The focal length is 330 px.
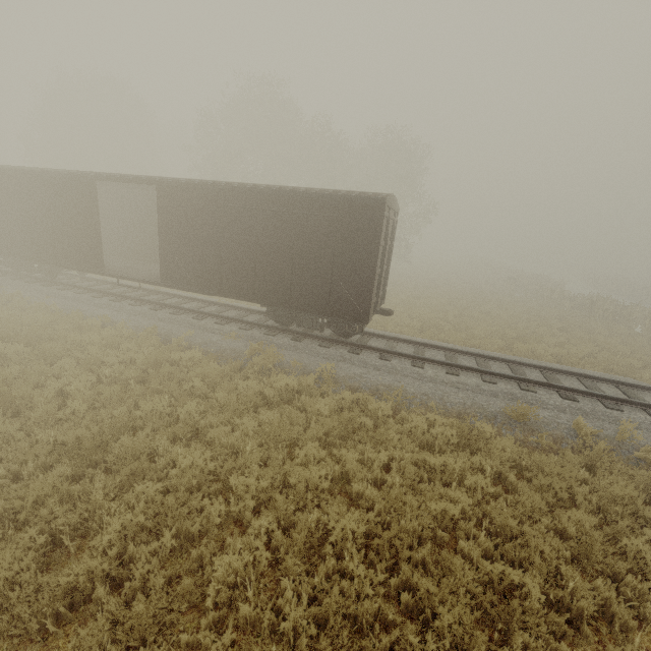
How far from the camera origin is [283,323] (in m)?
12.0

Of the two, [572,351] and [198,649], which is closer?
[198,649]

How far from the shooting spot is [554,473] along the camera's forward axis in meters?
6.36

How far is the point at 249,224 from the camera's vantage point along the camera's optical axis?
10.5 metres

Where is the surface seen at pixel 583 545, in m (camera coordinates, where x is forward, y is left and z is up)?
(4.96, -3.93, -3.36)

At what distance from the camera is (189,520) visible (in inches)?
183

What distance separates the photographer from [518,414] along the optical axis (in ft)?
25.8

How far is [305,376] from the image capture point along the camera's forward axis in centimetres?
884

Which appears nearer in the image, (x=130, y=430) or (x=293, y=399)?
(x=130, y=430)

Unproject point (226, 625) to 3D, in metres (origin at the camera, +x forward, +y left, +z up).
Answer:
(3.83, 1.17, -3.52)

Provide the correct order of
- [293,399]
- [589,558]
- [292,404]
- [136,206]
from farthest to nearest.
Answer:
[136,206]
[293,399]
[292,404]
[589,558]

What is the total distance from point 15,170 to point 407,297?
68.0 feet

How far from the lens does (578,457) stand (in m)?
7.10

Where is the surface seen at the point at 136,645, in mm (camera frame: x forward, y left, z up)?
(3398, 1970, -3340)

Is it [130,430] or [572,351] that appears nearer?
[130,430]

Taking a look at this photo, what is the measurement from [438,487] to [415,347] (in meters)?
6.85

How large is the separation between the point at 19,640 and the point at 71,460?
2.51 m

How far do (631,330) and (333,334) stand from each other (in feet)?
64.5

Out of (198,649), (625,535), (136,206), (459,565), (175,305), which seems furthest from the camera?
(136,206)

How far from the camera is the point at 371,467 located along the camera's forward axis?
21.1 ft
